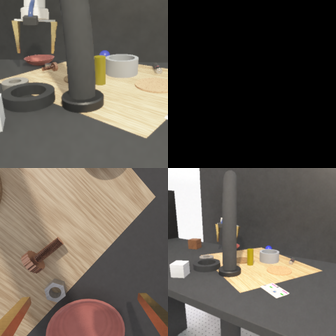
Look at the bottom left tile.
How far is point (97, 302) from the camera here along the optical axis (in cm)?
14.7

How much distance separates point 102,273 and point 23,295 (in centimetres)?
11.8

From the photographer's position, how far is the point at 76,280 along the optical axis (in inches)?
6.16

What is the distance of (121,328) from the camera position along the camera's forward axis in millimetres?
151

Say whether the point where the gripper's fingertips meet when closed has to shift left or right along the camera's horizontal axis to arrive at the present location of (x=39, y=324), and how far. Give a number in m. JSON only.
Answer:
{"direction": "left", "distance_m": 0.070}

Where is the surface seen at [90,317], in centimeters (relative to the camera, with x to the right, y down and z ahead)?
(1.0, 10.1, 16.4)

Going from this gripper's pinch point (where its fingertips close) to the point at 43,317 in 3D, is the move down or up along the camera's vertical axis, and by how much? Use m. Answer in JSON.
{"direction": "down", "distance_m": 0.057}

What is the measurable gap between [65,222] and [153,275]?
153 millimetres

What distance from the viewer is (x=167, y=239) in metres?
0.16

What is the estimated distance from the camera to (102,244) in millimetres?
150

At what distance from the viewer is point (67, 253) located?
0.489 ft

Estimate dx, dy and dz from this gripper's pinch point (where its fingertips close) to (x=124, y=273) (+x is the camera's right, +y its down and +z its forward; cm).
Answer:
(6.0, -1.1, 5.8)

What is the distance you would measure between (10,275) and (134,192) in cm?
20.3

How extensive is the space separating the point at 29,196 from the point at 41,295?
136 millimetres

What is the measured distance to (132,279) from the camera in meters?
0.16

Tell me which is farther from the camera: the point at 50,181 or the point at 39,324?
the point at 39,324

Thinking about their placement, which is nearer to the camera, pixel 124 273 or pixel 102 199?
pixel 102 199

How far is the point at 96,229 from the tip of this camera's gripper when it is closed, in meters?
0.09

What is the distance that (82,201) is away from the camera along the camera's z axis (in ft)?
0.46

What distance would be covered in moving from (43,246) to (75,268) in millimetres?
53

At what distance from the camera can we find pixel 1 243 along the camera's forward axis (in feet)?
0.46

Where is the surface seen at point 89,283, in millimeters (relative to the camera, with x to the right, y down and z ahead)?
(8, 47, 159)

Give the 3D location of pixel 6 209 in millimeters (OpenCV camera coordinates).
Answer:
(-98, -54, 134)

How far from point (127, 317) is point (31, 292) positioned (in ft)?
0.51
